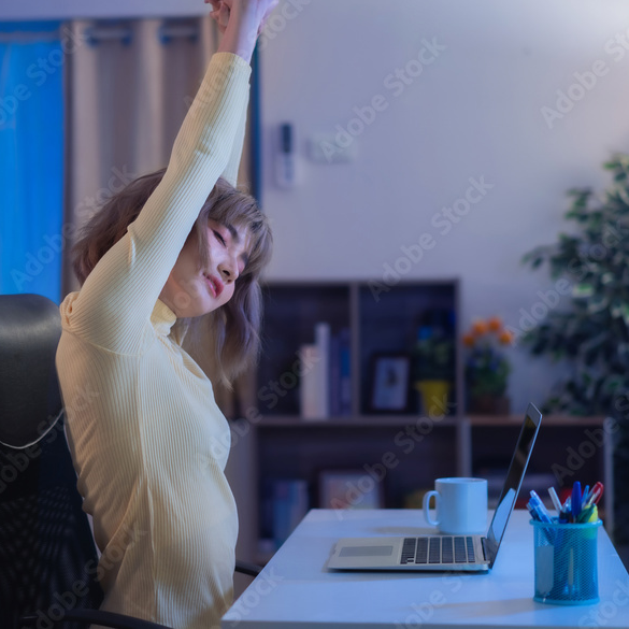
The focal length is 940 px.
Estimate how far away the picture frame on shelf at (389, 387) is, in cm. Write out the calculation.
Edge pixels: (391, 354), (388, 412)
True size ≈ 19.6 cm
Size in the image = √((391 - 388)² + (412 - 354)²) = 58 px
Depth = focal length · true size / size in the image = 940 · 19.6 / 58 = 317.7 cm
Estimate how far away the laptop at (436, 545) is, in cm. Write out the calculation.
Edge pixels: (325, 566), (541, 412)
True size ≈ 44.0 cm
Size in the image = √((541 - 325)² + (566 - 412)²) = 265 px
Depth = focal length · true size / size in the image = 940 · 44.0 / 265 = 156.1 cm
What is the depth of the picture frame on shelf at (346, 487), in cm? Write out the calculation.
Edge pixels: (319, 489), (380, 489)
True size ≈ 20.6 cm
Size in the image = 380 - 319 = 61 px
Depth = focal length · true size / size in the image = 940 · 20.6 / 61 = 317.4 cm
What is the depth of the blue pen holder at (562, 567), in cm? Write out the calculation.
Edge pixels: (566, 523), (566, 605)
True size ≈ 11.2 cm
Size in the image = 605 - 523 = 82 px
Depth = focal length · true size / size in the image = 940 · 11.2 / 82 = 128.4 cm
